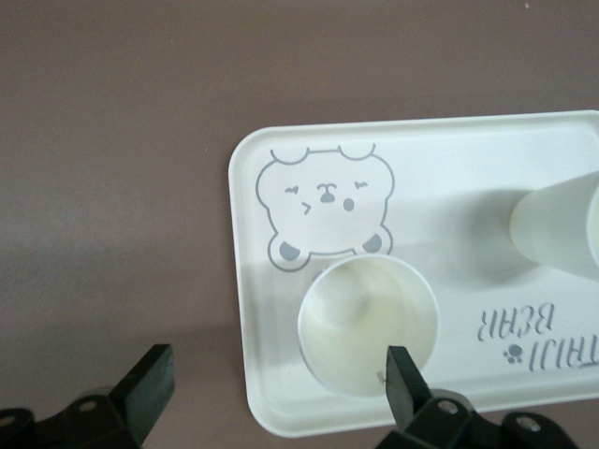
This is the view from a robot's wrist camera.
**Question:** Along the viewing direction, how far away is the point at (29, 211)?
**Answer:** 25 centimetres

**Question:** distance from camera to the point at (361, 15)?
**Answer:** 27 centimetres

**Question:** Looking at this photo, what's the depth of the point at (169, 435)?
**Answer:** 26 centimetres

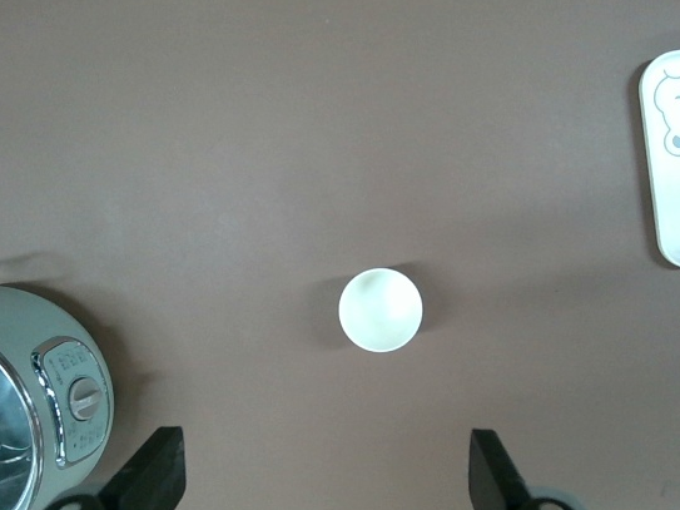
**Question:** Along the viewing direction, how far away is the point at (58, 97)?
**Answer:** 54 centimetres

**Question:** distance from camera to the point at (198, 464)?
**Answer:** 55 centimetres

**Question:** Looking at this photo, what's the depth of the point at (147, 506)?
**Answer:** 13 centimetres

